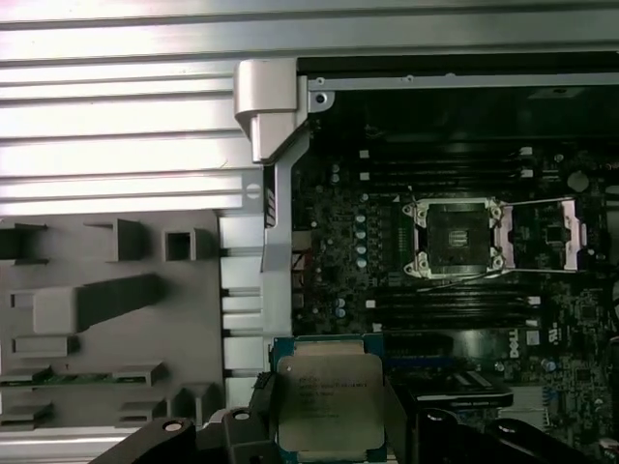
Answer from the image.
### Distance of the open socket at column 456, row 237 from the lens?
The open socket at column 456, row 237 sits about 35.7 cm away.

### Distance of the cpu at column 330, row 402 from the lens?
The cpu at column 330, row 402 sits about 15.3 cm away.

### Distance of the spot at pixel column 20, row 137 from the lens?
The spot at pixel column 20, row 137 sits about 38.7 cm away.

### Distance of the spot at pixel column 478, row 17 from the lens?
The spot at pixel column 478, row 17 sits about 37.9 cm away.

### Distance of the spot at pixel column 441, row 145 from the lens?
The spot at pixel column 441, row 145 sits about 36.0 cm away.

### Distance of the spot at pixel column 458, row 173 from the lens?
The spot at pixel column 458, row 173 sits about 35.9 cm away.

